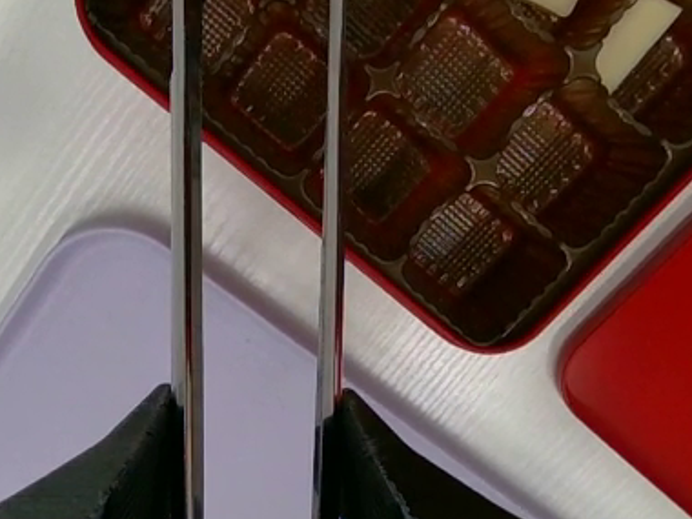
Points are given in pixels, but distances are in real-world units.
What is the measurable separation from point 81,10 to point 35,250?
4.37 inches

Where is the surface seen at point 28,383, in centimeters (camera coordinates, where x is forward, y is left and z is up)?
(29.0, 13.6, -5.3)

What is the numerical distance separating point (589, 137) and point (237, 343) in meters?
0.156

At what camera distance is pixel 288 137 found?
0.269 m

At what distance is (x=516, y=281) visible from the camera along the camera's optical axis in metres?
0.263

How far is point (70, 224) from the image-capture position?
278 millimetres

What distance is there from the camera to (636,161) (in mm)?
249

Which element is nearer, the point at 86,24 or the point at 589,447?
the point at 86,24

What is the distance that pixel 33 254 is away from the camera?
280 mm

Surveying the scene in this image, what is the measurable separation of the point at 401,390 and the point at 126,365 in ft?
0.381

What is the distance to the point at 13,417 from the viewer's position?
293 mm

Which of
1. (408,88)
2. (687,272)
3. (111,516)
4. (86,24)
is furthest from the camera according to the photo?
(687,272)

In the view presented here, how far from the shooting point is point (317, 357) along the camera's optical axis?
28.8cm

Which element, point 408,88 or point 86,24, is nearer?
point 86,24

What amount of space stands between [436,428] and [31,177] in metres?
0.196

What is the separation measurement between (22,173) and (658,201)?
0.227m

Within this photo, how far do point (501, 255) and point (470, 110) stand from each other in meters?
0.057

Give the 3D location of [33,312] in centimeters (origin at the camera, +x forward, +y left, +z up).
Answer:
(28.3, 13.0, -2.2)

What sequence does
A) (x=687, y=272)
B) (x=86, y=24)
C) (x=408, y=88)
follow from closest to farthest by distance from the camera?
(x=86, y=24) → (x=408, y=88) → (x=687, y=272)

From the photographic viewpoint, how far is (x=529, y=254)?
26.8 cm

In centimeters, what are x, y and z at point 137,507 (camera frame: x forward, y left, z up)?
(9.2, 2.8, -3.4)

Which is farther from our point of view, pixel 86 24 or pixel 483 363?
pixel 483 363

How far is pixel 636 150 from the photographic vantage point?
24.9 cm
